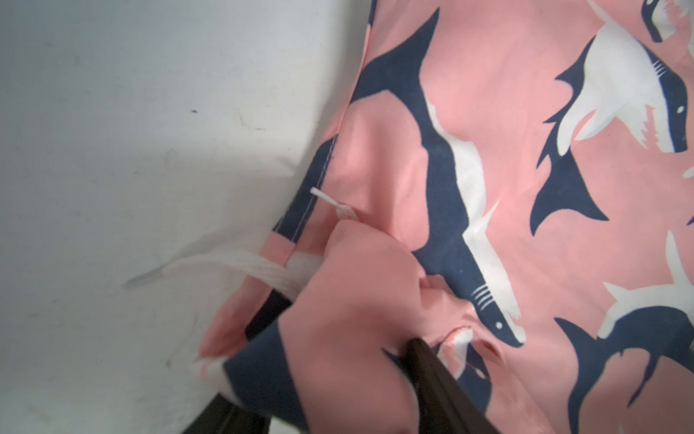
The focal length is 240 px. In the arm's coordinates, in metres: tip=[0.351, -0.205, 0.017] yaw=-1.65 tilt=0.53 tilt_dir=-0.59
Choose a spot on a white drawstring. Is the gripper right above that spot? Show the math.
White drawstring: at (233, 262)
Spot straight below the gripper: (341, 345)
Gap right in the image ≈ -0.040 m
Gap up in the image ≈ 0.034 m
Image right, in the arm's axes = (cos(yaw), sin(yaw)) = (cos(-1.65), sin(-1.65)) = (-0.079, -0.997)
Image up, in the arm's axes = (-sin(yaw), cos(yaw)) = (0.997, -0.079)
Move = gap right × image right + gap up × image up = -0.040 × (-0.079, -0.997) + 0.034 × (0.997, -0.079) = (0.037, 0.037) m
Goal = tip + move = (0.351, -0.205) + (0.037, 0.037) = (0.388, -0.168) m
Length of the move = √(0.037² + 0.037²) = 0.052 m
Lined up (within 0.02 m)? 0.052 ≥ 0.02, so no
